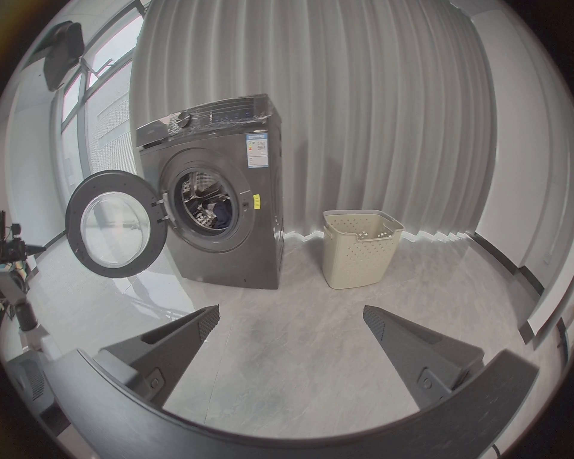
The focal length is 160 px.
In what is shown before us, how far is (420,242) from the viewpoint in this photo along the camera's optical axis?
1.130 meters

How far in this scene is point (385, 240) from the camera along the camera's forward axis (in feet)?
2.087

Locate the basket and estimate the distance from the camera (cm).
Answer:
(358,245), 63.3 cm

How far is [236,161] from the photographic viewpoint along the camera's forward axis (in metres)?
0.485

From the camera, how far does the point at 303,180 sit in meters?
1.056

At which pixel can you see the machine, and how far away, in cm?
[220, 191], 82.8 cm

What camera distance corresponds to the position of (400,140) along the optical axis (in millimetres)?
846

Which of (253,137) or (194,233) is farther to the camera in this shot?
(194,233)

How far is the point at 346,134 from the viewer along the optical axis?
2.856ft

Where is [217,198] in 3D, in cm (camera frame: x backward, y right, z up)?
(-86.2, -41.3, 18.1)

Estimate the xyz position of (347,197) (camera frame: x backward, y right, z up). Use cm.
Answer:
(-108.5, 44.3, 23.4)

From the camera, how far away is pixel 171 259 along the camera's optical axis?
0.982 metres

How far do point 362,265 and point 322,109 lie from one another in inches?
38.34

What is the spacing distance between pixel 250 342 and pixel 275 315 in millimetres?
167

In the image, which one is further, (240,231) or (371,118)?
(371,118)

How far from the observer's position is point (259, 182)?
0.515m

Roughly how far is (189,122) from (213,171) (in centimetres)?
19.9

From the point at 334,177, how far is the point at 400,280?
0.808m

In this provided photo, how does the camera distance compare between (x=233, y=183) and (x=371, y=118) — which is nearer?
(x=233, y=183)
